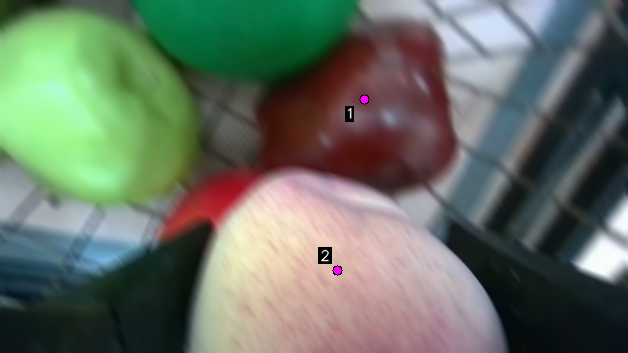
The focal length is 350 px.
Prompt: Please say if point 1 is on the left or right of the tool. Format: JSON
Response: {"estimate": "right"}

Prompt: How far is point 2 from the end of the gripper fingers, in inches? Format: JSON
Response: {"estimate_in": 1.6}

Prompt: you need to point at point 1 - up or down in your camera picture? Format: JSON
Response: {"estimate": "up"}

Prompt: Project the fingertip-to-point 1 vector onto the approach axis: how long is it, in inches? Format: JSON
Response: {"estimate_in": 1.3}

